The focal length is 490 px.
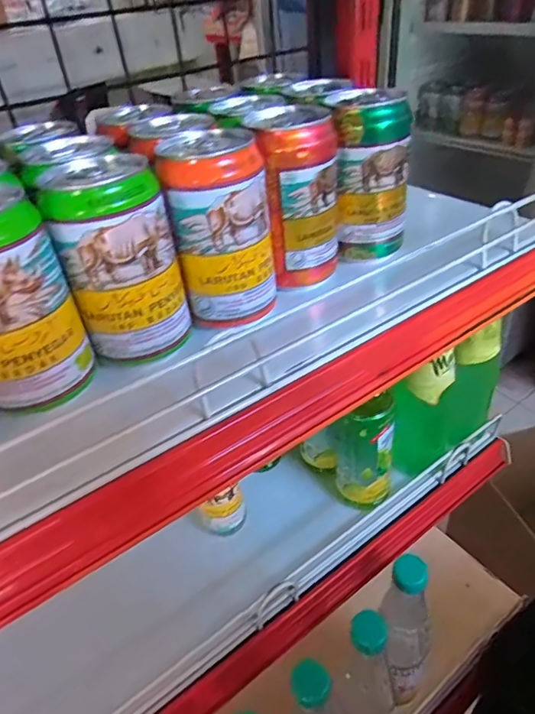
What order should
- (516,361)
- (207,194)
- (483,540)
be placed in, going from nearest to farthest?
(207,194) → (483,540) → (516,361)

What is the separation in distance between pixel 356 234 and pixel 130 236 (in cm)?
18.0

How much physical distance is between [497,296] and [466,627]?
0.50 m

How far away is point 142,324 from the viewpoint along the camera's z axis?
0.944ft

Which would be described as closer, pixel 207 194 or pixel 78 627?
pixel 207 194

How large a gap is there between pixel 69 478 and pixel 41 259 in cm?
13.1

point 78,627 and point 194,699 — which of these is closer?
point 194,699

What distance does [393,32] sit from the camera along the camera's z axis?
1224 mm

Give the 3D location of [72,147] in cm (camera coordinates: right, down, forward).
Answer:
(-12.5, -13.5, 31.7)

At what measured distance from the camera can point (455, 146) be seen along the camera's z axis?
49.60 inches

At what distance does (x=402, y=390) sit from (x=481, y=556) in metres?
0.54

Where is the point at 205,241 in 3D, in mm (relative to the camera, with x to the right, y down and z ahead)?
(-37, -68, 291)

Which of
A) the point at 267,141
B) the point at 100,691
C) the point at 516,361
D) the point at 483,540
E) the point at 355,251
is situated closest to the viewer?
the point at 267,141

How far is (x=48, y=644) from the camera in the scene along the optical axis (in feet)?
1.43

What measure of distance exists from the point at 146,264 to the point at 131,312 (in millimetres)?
30

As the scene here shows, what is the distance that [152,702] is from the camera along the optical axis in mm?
396

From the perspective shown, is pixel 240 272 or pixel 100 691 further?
pixel 100 691

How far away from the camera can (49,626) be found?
44.2cm

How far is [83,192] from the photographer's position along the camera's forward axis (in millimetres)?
256

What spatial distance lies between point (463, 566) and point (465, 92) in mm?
1192

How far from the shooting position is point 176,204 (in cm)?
28.1

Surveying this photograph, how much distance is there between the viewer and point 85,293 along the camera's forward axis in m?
0.28

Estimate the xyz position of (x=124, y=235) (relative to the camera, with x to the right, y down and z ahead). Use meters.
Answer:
(-0.075, -0.064, 0.259)
